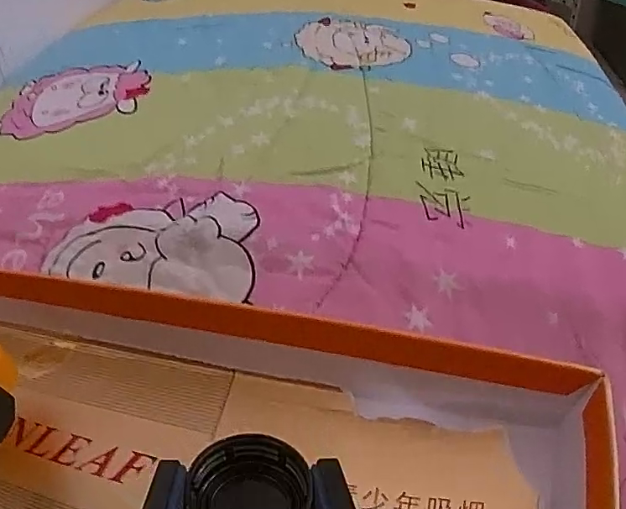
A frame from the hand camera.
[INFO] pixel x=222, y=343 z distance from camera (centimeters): 15.5
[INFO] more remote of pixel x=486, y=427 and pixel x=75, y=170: pixel x=75, y=170
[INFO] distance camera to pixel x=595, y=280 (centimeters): 20.0
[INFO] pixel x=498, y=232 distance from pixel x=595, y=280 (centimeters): 4.8
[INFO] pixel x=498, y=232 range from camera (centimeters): 21.8
